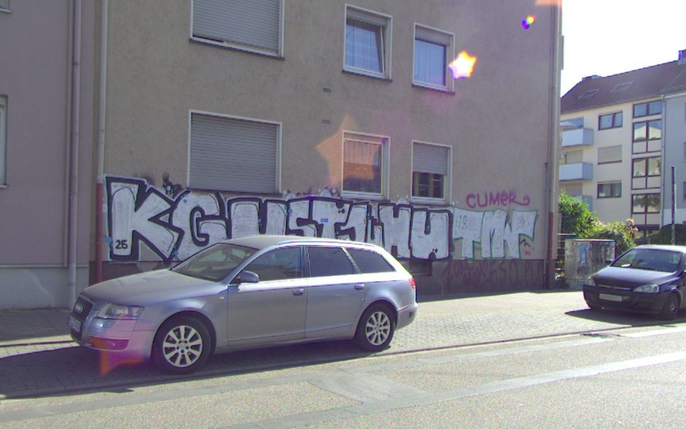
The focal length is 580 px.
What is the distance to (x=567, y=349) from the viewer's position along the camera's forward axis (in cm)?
833

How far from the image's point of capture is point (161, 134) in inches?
416

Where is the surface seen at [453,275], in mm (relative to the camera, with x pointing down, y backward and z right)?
(1516, -15494, 2797)

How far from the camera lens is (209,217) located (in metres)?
11.1

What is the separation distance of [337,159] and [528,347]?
28.8 feet

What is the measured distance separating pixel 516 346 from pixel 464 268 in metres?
7.41

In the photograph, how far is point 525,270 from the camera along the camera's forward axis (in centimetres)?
1725

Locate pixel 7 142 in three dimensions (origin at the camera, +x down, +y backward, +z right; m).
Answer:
(-1.15, -8.87, -5.46)

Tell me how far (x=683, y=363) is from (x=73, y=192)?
9.15 meters

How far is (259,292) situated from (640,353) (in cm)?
531

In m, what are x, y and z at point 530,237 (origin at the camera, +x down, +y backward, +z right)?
(0.63, -17.36, 5.25)

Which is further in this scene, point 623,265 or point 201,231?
point 623,265

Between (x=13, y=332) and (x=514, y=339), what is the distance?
719cm

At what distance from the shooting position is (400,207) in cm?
1428

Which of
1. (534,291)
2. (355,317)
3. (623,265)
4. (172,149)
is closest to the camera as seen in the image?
(355,317)

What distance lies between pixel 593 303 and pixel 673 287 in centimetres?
154

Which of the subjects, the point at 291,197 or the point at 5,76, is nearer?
the point at 5,76

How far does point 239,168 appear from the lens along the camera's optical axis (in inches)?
461

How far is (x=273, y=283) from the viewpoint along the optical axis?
708 centimetres

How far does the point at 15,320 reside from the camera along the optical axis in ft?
25.6

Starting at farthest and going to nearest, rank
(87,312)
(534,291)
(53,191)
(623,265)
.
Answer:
(534,291) → (623,265) → (53,191) → (87,312)

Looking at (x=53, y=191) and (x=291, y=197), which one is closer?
(x=53, y=191)

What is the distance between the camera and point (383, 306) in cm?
808
